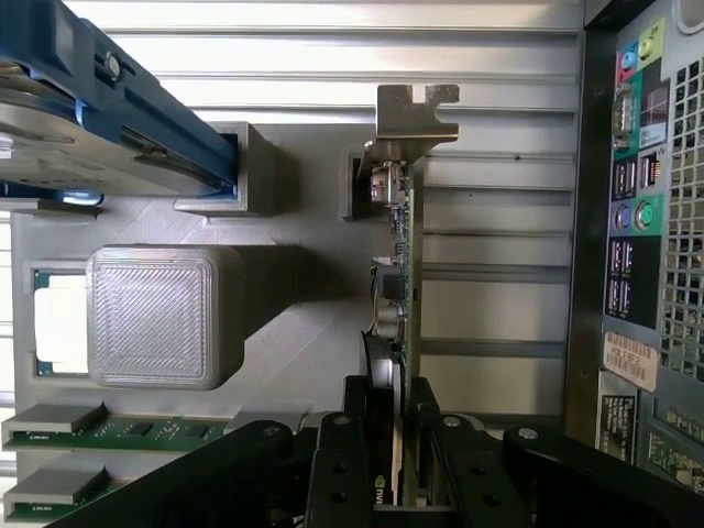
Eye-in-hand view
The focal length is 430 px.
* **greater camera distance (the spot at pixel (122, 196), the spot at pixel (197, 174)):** the spot at pixel (122, 196)
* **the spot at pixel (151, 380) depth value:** 8.4 cm
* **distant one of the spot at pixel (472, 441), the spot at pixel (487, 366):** the spot at pixel (487, 366)
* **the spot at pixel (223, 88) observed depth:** 22.9 cm
